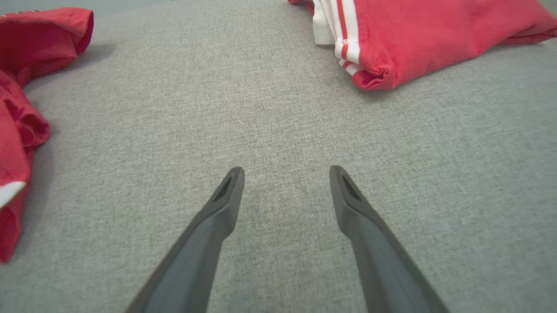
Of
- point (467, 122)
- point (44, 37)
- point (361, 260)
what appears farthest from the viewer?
point (44, 37)

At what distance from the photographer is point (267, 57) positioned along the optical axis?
0.178m

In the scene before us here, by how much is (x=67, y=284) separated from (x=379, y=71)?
8.16 inches

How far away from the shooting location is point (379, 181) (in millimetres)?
117

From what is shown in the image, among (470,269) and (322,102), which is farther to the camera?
(322,102)

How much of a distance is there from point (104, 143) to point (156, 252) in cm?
8.6

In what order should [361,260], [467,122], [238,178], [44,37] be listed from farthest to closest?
[44,37], [467,122], [238,178], [361,260]

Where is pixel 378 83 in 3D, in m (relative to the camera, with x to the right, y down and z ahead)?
(0.062, -0.045, 0.132)

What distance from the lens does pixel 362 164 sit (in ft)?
0.401

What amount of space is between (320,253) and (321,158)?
51 millimetres

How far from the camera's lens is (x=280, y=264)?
102 millimetres

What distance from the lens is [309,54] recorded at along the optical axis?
0.177 m

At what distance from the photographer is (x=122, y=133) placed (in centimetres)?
14.4

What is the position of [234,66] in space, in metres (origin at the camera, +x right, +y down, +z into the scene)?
(-0.035, -0.074, 0.175)

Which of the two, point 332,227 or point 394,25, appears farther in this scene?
point 394,25

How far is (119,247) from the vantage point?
0.109 meters

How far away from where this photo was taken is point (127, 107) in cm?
15.7

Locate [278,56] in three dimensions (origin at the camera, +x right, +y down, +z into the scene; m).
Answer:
(0.000, -0.083, 0.178)

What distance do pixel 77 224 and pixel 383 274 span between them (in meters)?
0.152

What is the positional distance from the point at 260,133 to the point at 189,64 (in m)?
0.101

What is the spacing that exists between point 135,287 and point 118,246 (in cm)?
2.4

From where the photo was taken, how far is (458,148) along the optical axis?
124mm

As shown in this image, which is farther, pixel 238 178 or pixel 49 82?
pixel 49 82
